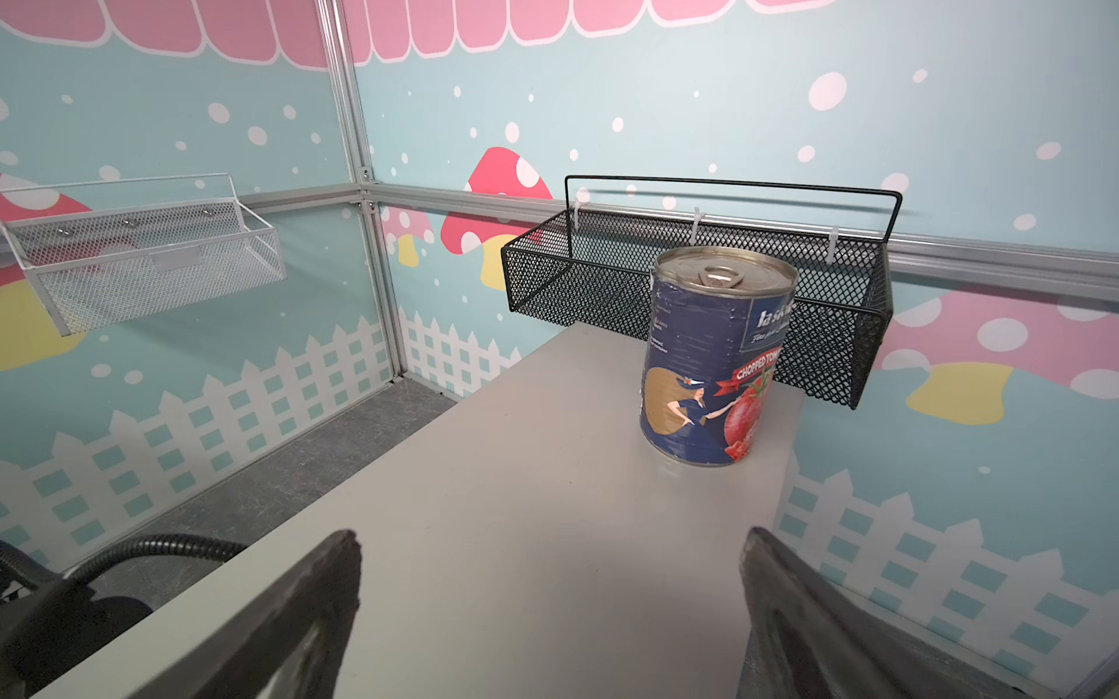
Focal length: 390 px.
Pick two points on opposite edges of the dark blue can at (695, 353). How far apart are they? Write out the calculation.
Physical size ≈ 7.0 cm
Endpoints: (647, 347), (774, 364)
Size in the image = √((774 − 647)² + (364 − 347)²) = 128 px
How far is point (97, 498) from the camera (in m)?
0.626
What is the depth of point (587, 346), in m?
0.365
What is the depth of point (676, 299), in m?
0.206
